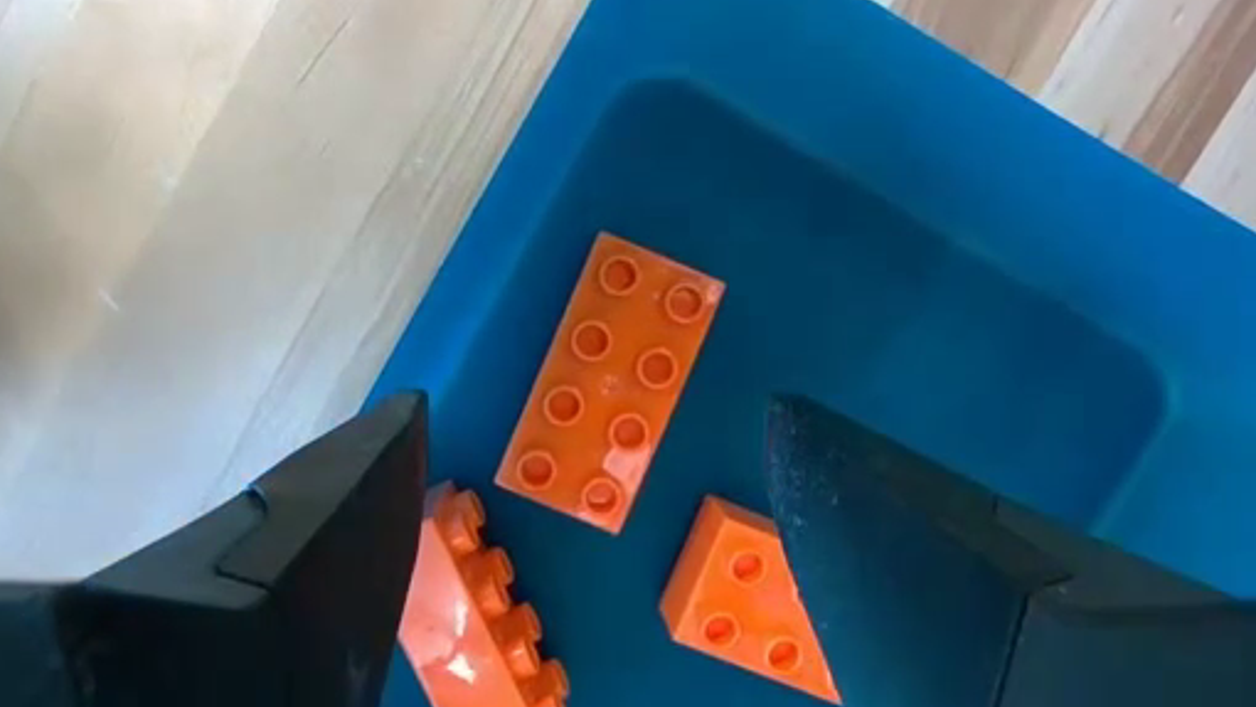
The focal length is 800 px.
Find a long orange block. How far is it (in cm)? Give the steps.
Pixel: (611, 378)
Edge pixels: (557, 511), (663, 256)
Span in pixels = √((663 - 557)² + (511 - 256)²) = 276 px
Physical span ≈ 6.4 cm
Depth = focal length · physical span / span in pixels = 800 · 6.4 / 276 = 18.6 cm
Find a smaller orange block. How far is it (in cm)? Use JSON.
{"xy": [742, 599], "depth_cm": 18.5}
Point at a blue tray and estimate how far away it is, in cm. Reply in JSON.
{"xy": [976, 311], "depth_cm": 20.3}
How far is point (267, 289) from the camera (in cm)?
20.4
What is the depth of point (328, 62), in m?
0.20
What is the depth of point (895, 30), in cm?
13.7
